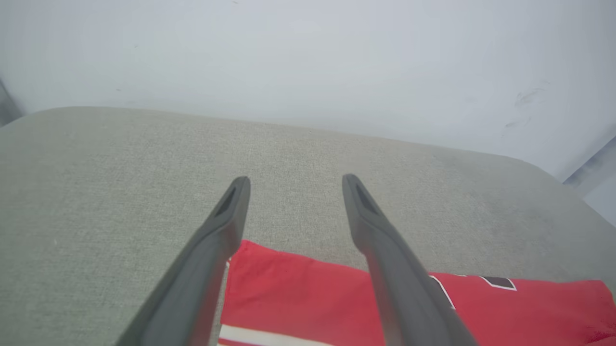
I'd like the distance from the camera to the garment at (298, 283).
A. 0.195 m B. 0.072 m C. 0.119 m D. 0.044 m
A
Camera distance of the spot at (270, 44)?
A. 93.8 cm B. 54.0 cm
B
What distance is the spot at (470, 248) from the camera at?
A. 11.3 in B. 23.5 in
A
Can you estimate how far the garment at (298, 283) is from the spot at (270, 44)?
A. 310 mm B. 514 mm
B
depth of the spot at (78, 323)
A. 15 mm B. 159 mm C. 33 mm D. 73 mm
B
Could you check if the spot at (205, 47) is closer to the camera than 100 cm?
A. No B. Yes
B
